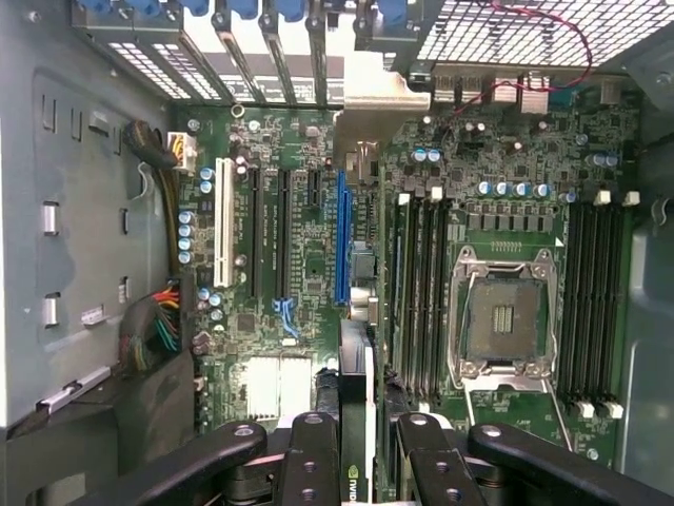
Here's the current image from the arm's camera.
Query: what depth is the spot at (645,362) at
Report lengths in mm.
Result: approximately 280 mm
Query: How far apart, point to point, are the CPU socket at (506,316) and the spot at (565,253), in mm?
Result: approximately 62 mm
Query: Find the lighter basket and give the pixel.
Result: not in frame
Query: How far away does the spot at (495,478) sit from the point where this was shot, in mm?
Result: approximately 93 mm
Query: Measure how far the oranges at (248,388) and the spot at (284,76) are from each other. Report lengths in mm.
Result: not visible
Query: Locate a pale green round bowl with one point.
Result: can't see any pale green round bowl
